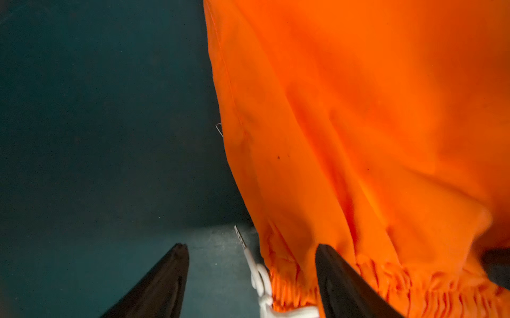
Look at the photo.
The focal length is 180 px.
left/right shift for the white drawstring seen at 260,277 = 0.6 cm to the right
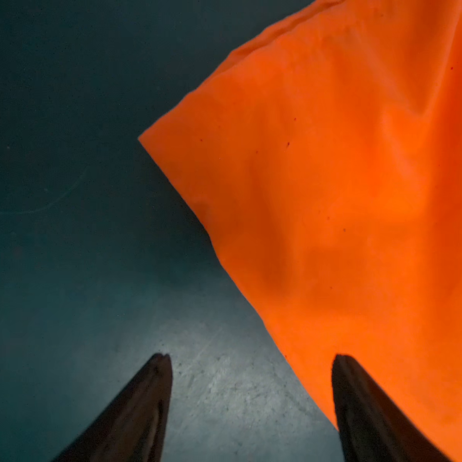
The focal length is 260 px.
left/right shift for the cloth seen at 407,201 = 9.5 cm to the right
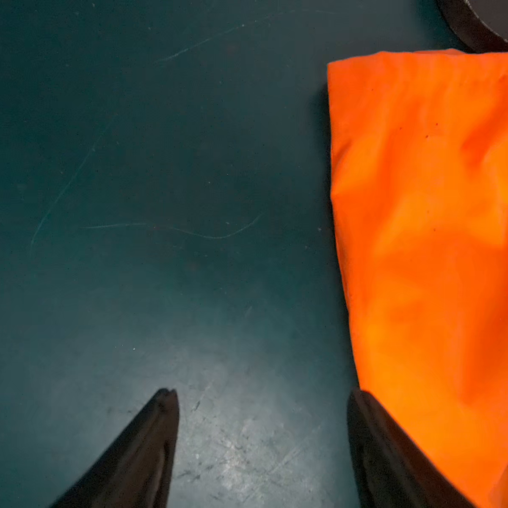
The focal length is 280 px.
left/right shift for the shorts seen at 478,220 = 13.6 cm to the right
